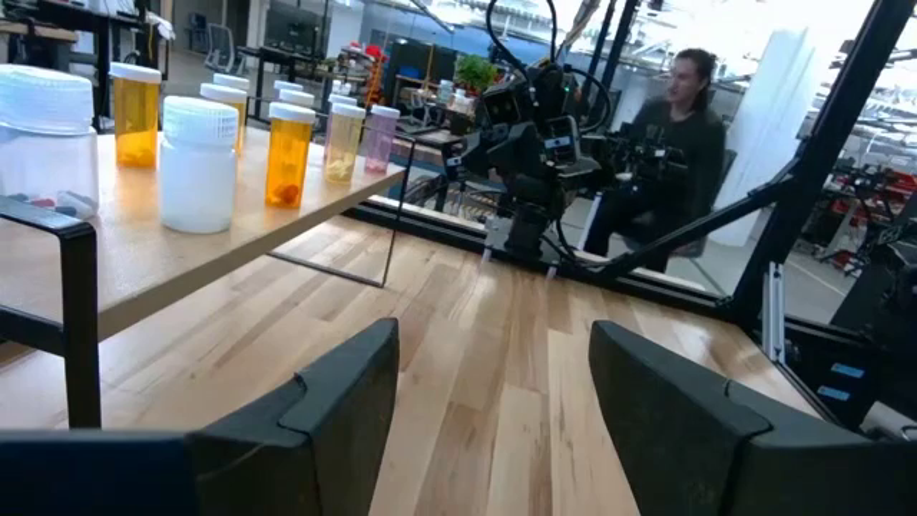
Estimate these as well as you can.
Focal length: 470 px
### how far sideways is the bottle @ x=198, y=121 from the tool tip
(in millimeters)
130 mm to the left.

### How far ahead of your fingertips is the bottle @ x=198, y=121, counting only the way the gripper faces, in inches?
Approx. 4.7 in.

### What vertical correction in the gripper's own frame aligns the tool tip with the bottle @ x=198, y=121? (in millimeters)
44 mm up.

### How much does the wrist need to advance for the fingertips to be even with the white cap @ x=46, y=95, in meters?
Approx. 0.096 m.

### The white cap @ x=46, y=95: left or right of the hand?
Left.

